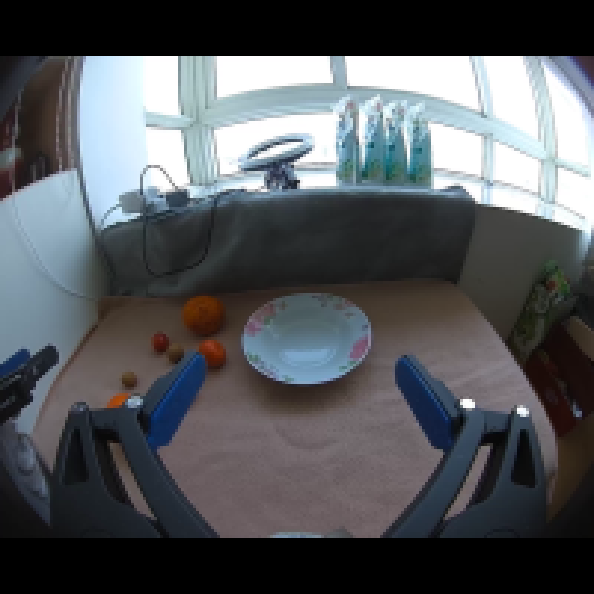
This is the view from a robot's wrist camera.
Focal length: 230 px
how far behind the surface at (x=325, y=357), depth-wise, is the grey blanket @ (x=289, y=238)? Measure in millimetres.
71 millimeters
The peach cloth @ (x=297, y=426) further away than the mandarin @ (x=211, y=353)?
no
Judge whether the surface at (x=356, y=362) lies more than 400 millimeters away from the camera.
no
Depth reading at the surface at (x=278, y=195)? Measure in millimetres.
352 millimeters
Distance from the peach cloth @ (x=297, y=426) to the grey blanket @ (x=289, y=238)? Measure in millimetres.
281 millimeters
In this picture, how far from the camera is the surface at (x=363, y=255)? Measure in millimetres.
393 millimeters
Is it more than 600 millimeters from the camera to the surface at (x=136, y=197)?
no
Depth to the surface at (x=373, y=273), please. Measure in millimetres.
416 millimeters
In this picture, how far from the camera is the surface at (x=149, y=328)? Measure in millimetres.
385 millimeters
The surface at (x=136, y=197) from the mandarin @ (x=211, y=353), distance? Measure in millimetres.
353 millimeters
